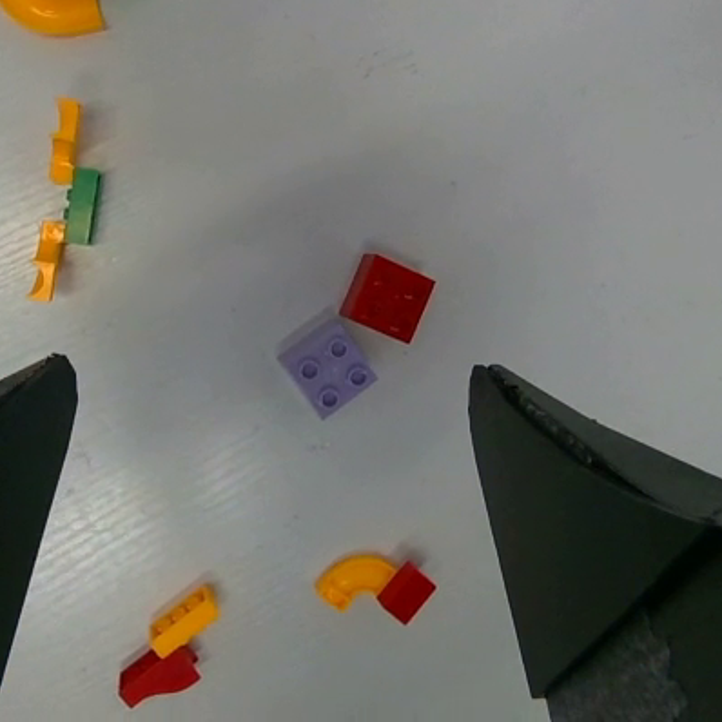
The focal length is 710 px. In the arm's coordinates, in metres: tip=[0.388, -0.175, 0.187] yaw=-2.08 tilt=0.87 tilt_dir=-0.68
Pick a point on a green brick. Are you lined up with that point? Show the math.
Green brick: at (86, 187)
Where the gripper would land if it went straight down: (212, 319)
Gap right in the image ~ -0.054 m
Gap up in the image ~ 0.056 m
Image right, in the arm's axes = (cos(yaw), sin(yaw)) = (cos(-2.08), sin(-2.08)) = (-0.487, -0.873)
Image up, in the arm's axes = (-sin(yaw), cos(yaw)) = (0.873, -0.487)
Move = gap right * image right + gap up * image up = -0.054 * (-0.487, -0.873) + 0.056 * (0.873, -0.487) = (0.075, 0.020) m
Target = tip + move = (0.388, -0.175) + (0.075, 0.020) = (0.463, -0.155) m
Length of the move = sqrt(0.075**2 + 0.020**2) = 0.078 m
Lined up (within 0.02 m)? 0.078 >= 0.02, so no
